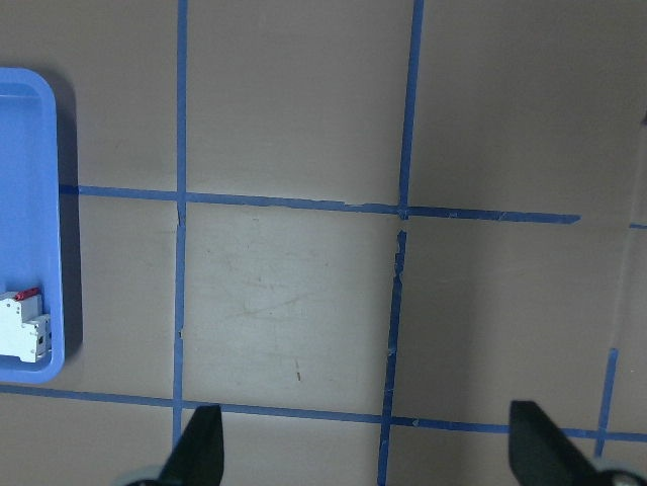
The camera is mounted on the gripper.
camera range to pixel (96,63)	50 cm
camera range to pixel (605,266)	50 cm
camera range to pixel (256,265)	52 cm
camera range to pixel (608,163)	49 cm
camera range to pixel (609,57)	47 cm
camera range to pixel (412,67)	48 cm
